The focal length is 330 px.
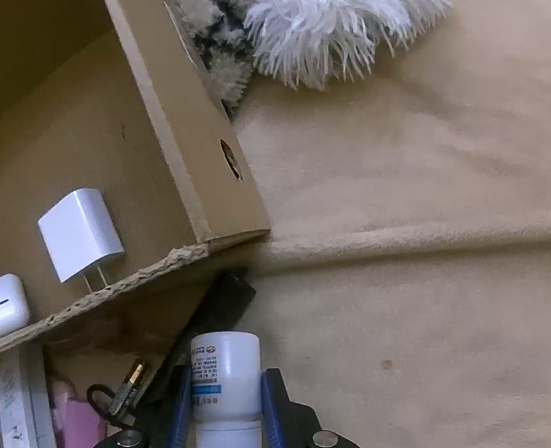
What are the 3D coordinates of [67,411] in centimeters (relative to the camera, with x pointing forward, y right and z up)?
(13.7, -11.9, -10.4)

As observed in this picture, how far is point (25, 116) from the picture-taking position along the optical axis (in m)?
0.19

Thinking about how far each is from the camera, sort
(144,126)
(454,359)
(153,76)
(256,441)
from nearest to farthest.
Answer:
(153,76) < (256,441) < (454,359) < (144,126)

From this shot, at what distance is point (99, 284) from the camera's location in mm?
164

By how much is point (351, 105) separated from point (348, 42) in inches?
1.48

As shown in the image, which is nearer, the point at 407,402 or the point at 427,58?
the point at 407,402

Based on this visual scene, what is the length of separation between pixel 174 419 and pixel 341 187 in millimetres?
120

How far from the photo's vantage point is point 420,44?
6.36 inches

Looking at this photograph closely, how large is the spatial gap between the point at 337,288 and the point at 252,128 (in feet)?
0.31

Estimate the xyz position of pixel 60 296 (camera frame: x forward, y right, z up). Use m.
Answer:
(0.176, -0.139, -0.042)

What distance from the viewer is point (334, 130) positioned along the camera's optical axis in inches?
6.42

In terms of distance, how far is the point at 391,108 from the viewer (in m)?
0.16

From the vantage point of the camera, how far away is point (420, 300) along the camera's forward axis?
128 mm

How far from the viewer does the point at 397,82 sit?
0.16m

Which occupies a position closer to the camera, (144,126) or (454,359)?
(454,359)

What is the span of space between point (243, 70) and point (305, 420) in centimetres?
17.3

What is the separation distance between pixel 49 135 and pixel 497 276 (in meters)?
0.27

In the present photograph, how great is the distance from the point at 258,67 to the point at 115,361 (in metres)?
0.18

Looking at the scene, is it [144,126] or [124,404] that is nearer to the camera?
[124,404]

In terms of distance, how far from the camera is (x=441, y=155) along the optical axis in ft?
0.48

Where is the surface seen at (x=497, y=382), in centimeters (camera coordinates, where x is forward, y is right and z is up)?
(10.8, 10.2, -6.1)

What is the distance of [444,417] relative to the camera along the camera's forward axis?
109 millimetres

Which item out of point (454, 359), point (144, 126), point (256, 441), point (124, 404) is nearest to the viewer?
point (256, 441)
